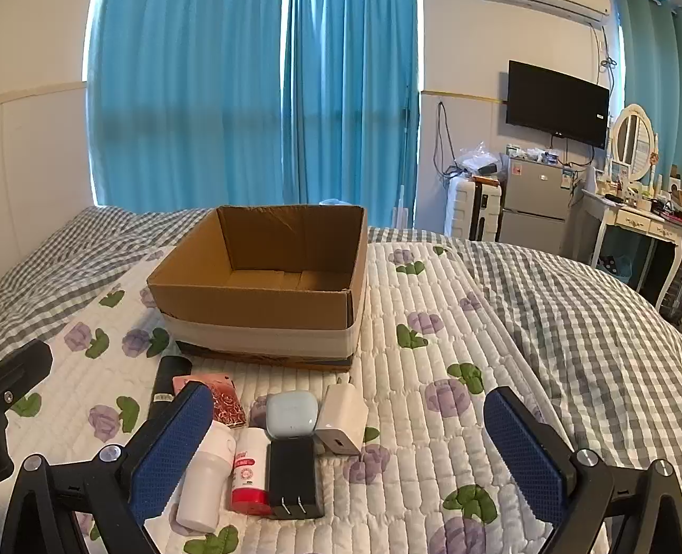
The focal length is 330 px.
Relative to the camera, the pale blue earbud case at (292,414) sits at a depth of 255 mm.
Pixel (482,61) sits 1539 mm from the camera.
The red patterned card case at (226,401) sits 292 mm from the camera.
Of the black remote at (166,380) and the white bottle at (206,480), the one nearer the lens is the white bottle.
Comparing the black plug adapter at (293,477) and the fridge at (534,200), the more distant object is the fridge.
Looking through the camera, the white charger at (343,417) is about 247 mm away.
Seen from the camera, the open cardboard box at (256,327) lies at a depth of 299 mm.
Checking the red-capped tube at (249,470) against the white floral quilt at (456,411), the one with less depth is the red-capped tube.
